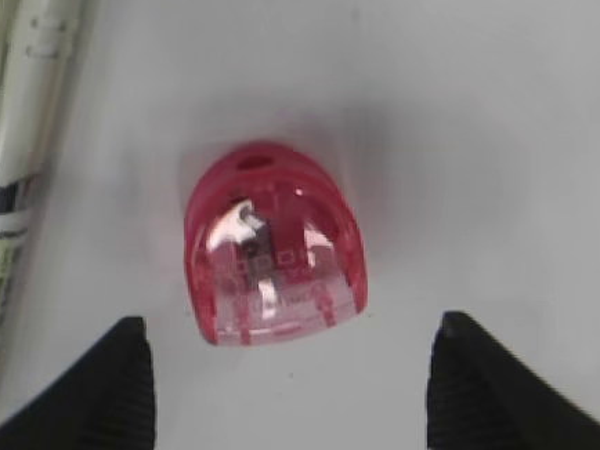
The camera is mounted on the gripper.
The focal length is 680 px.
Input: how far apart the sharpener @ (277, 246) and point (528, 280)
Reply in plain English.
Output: Roughly 7 centimeters.
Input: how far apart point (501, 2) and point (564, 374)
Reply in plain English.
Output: Roughly 10 centimeters.
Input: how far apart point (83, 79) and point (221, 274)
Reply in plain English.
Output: Roughly 5 centimeters.
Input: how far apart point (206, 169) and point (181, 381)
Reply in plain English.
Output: Roughly 5 centimeters.
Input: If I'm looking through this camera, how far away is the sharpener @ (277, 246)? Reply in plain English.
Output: It's roughly 13 centimeters from the lens.
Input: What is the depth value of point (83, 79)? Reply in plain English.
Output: Roughly 13 centimeters.
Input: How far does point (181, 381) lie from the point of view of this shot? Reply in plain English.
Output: 16 centimeters.
